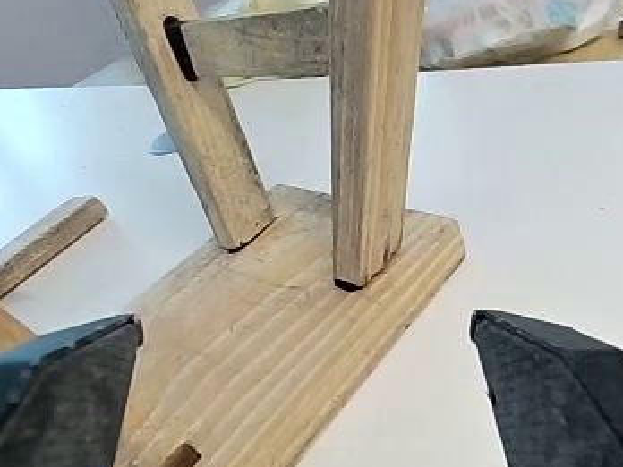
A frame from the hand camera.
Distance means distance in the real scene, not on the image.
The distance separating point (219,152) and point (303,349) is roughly 11.7 centimetres.
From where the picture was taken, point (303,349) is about 23.9 centimetres away.
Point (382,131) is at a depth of 21.9 centimetres.
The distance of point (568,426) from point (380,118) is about 16.2 centimetres.
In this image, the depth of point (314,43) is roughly 21.5 centimetres.
